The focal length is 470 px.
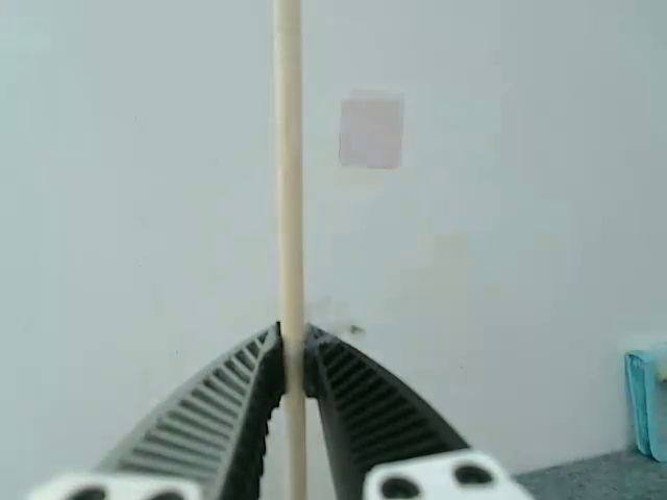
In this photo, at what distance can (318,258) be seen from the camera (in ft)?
1.368
